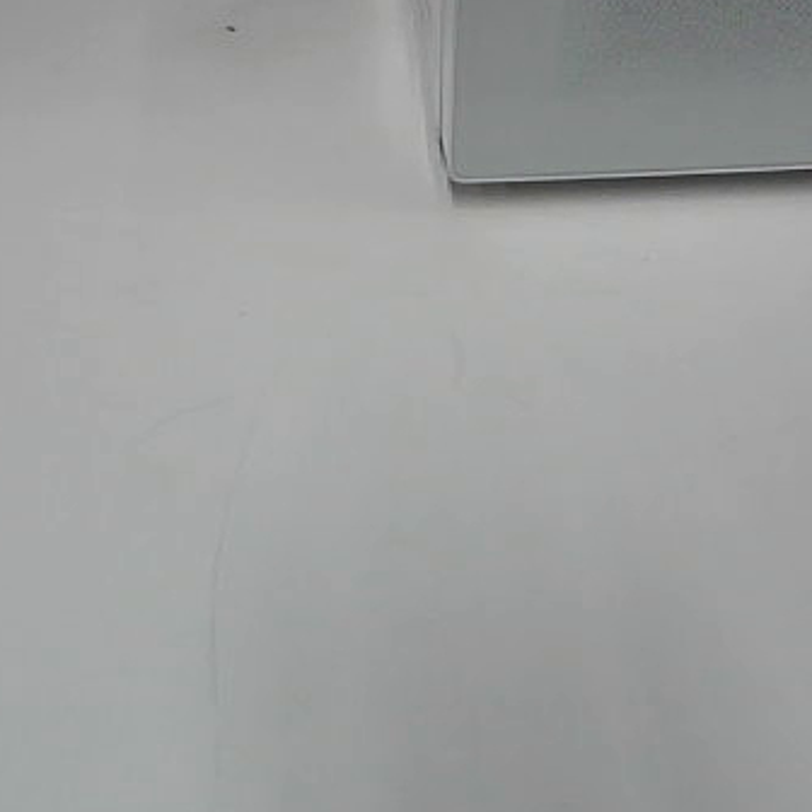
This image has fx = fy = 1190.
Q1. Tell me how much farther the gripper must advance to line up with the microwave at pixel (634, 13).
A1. roughly 39.1 centimeters

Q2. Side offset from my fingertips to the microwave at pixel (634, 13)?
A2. right by 8.9 centimeters

